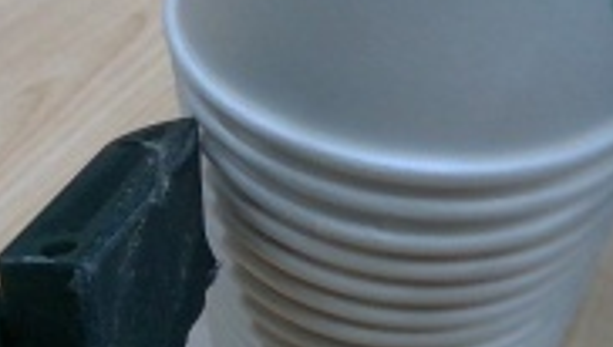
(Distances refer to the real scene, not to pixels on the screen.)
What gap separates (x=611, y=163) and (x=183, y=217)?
0.161 feet

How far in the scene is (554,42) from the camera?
6.7 centimetres

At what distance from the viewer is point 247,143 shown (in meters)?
0.081

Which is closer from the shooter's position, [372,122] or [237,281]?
[372,122]

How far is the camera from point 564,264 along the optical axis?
89mm

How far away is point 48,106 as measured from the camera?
9.34 inches

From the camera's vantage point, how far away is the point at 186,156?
0.281 feet

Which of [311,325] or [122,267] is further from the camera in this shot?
[311,325]

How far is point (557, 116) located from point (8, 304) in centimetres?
5.6

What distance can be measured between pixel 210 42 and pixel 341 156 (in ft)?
0.065

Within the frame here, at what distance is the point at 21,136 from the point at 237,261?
15.4cm

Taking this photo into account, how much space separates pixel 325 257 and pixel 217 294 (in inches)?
1.34

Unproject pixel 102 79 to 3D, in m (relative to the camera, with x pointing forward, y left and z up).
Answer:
(0.247, 0.067, 0.031)

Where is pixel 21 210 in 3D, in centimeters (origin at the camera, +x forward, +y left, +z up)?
(20.7, 7.7, -1.0)

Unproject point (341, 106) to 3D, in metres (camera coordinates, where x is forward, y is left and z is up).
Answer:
(0.073, -0.004, 0.007)

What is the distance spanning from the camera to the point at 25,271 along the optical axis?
0.225ft

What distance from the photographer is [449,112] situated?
0.232ft

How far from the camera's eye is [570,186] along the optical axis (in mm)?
77

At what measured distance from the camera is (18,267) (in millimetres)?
69
